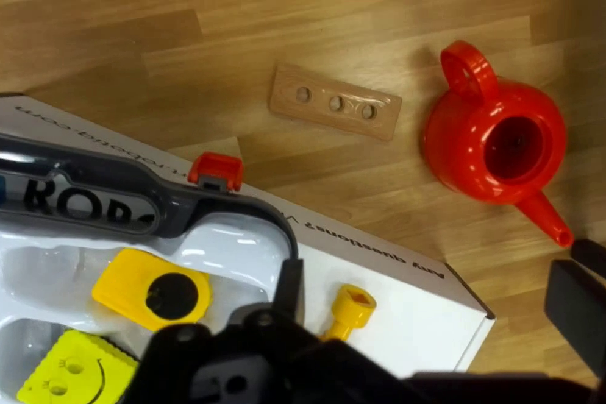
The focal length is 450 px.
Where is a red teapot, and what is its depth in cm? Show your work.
Pixel: (466, 147)
Opposite edges: (478, 200), (537, 89)
Size in the image = √((537 − 478)² + (200 − 89)²) = 126 px
True size ≈ 9.8 cm
Depth = focal length × true size ÷ size in the image = 450 × 9.8 ÷ 126 = 35.0 cm
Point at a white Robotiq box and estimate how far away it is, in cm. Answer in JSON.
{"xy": [395, 323], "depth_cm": 35.7}
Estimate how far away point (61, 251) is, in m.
0.283
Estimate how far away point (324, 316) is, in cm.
34.7
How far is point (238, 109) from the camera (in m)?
0.395
